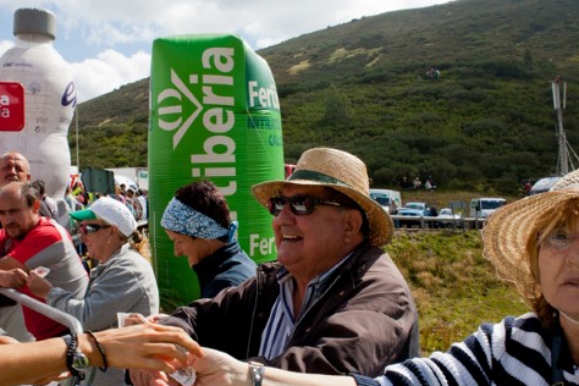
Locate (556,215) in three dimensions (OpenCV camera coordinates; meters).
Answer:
(0.72, 0.06, 1.72)

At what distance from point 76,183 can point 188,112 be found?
12938mm

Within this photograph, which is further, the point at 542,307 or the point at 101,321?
the point at 101,321

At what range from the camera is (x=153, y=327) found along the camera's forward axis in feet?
5.80

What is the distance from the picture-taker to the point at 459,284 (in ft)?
41.1

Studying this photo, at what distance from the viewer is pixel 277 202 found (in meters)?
2.60

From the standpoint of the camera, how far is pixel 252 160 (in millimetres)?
7961

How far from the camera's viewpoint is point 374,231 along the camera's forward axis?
2581 mm

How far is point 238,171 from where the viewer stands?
25.8 feet

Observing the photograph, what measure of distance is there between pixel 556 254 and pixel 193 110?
650 centimetres

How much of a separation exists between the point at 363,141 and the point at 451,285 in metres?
36.2

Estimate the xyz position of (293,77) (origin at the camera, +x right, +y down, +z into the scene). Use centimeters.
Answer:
(48, -1480, 7904)

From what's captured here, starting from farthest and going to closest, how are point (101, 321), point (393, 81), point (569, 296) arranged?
1. point (393, 81)
2. point (101, 321)
3. point (569, 296)

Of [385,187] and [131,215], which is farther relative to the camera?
[385,187]

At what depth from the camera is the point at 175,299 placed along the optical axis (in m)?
7.86

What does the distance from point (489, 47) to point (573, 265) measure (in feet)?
271

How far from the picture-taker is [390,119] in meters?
54.5

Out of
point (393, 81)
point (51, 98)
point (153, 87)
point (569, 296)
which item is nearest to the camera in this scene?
point (569, 296)

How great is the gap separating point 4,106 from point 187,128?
3.06 metres

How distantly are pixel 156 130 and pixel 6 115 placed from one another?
2.51 meters

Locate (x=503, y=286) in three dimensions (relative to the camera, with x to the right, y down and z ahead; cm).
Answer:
(434, 191, 1269)

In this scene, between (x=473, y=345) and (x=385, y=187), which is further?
(x=385, y=187)

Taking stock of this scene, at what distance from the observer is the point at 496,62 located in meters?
66.3
